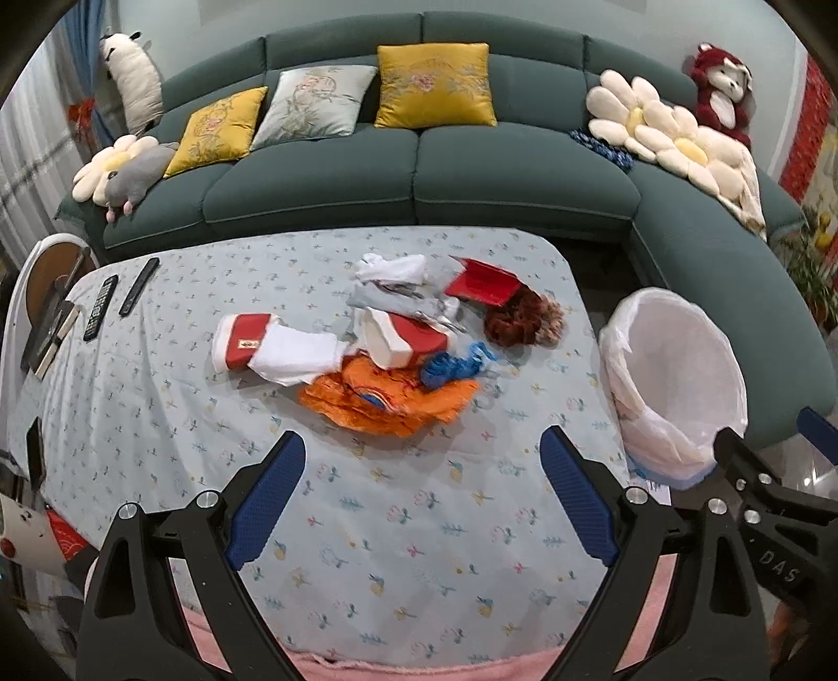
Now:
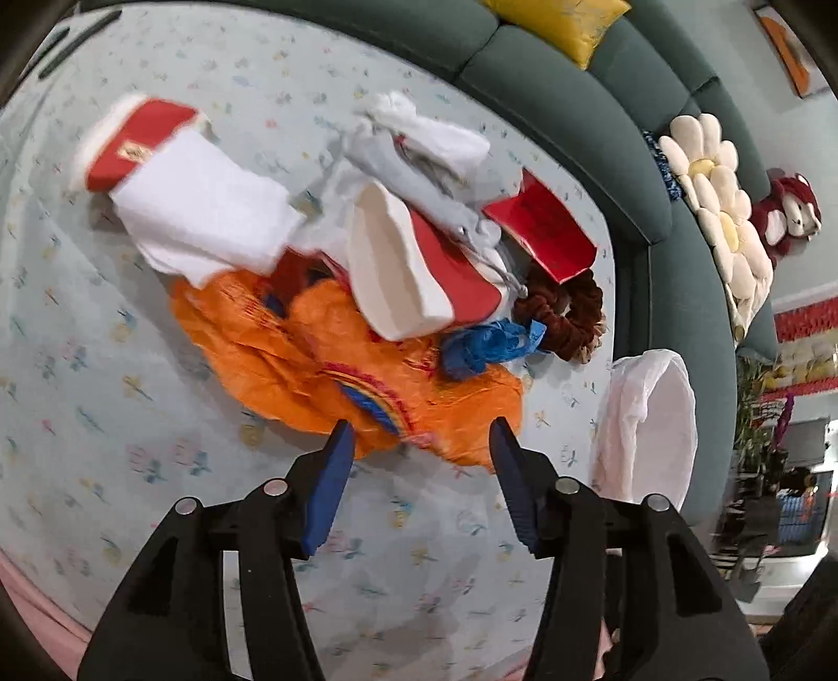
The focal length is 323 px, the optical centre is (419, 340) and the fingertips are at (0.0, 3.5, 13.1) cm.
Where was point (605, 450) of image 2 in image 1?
[613, 387]
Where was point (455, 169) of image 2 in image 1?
[412, 282]
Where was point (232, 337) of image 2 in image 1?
[334, 403]
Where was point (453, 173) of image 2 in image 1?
[415, 283]
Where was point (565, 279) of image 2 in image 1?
[505, 302]
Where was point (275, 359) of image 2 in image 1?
[358, 408]
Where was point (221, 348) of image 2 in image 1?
[330, 409]
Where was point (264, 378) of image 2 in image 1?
[355, 416]
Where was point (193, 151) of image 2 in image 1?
[280, 333]
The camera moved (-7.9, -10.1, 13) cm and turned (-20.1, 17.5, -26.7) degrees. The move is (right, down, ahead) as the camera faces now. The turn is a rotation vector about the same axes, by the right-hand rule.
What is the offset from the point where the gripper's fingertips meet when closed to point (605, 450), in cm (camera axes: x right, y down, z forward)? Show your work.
In image 1: (613, 387)
Lens distortion: noticeable, but triangulation still works here
With the camera's turn undone = (613, 387) rotated by (20.1, -17.5, 26.7) degrees = (485, 328)
Disparity in y = 328 - 450 = -122 px
Pixels from centre = 328 - 340 = -12 px
Depth = (focal length * move down - pixels from centre * move ahead) / disparity = (323 * (-10.1) - (-12) * 13) / (-122) = (-3262.3 - (-156)) / (-122) = -3106.3 / (-122) = 25.5 cm
Right of the camera ~ 17.4 cm
Down from the camera ~ 10.3 cm
Offset = (right, down, depth) - fingertips = (17.4, 10.3, 25.5) - (0.0, 3.5, 13.1) = (17.4, 6.8, 12.4) cm
Would closing now pinch that exact spot? no
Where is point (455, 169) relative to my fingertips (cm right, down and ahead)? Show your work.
In image 1: (412, 282)
Lens distortion: noticeable, but triangulation still works here
With the camera's turn undone = (412, 282) rotated by (20.1, -17.5, 26.7) degrees = (367, 128)
Disparity in x = 367 - 455 = -88 px
Pixels from centre = 367 - 419 = -52 px
Depth = (focal length * move right - pixels from centre * move ahead) / disparity = (323 * (-7.9) - (-52) * 13) / (-88) = (-2551.7 - (-676)) / (-88) = -1875.7 / (-88) = 21.3 cm
Right of the camera ~ 2.6 cm
Down from the camera ~ -12.5 cm
Offset = (right, down, depth) - fingertips = (2.6, -12.5, 21.3) - (0.0, 3.5, 13.1) = (2.6, -16.0, 8.2) cm
Would closing now pinch that exact spot? no
